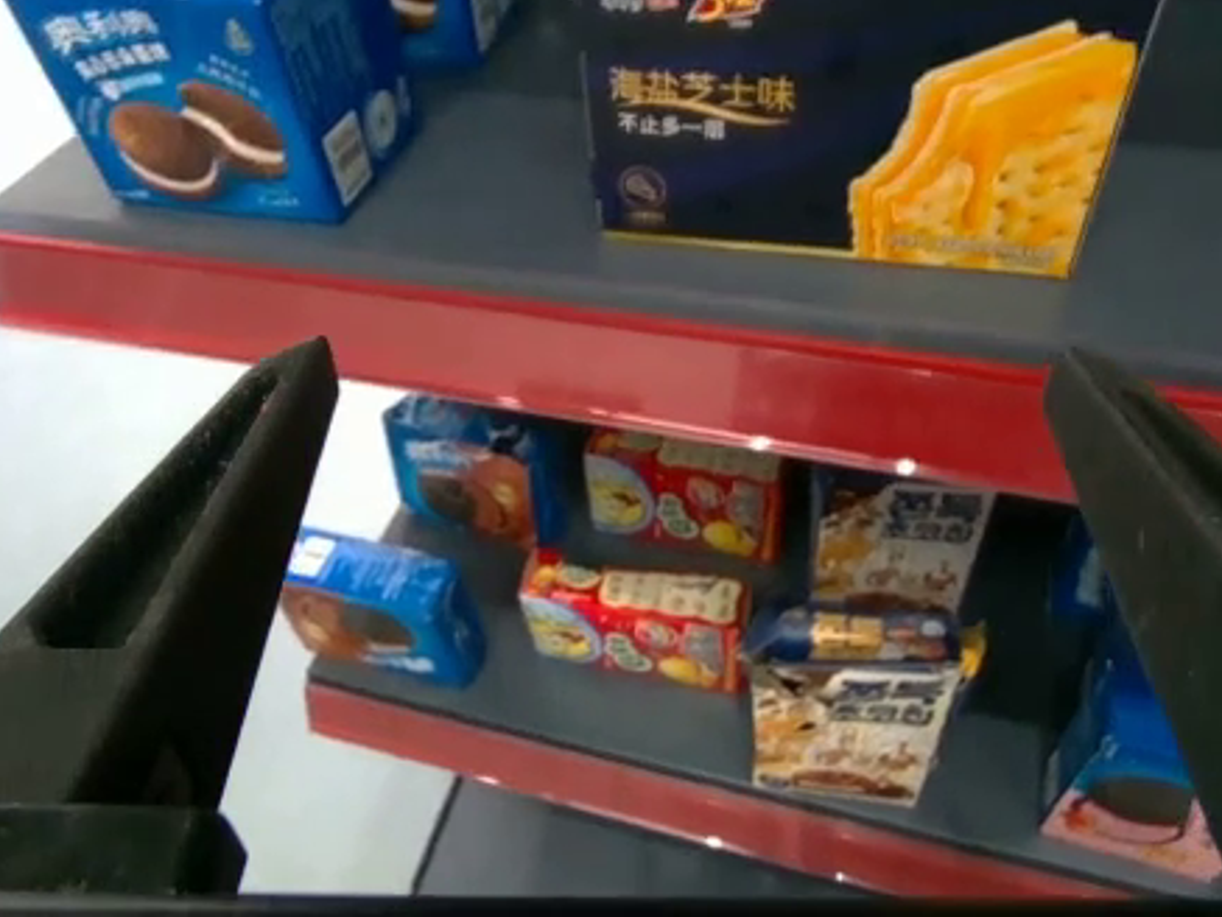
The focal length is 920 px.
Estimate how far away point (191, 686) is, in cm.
8.7
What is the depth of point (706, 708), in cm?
60.4
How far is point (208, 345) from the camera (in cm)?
34.6
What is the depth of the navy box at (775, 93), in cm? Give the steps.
Actual size ≈ 15.5 cm
Edge pixels: (585, 93), (1128, 93)
Size in the image = 1128 - 585 = 543 px
Distance from the camera = focal length * actual size / size in the image = 920 * 15.5 / 543 = 26.3 cm
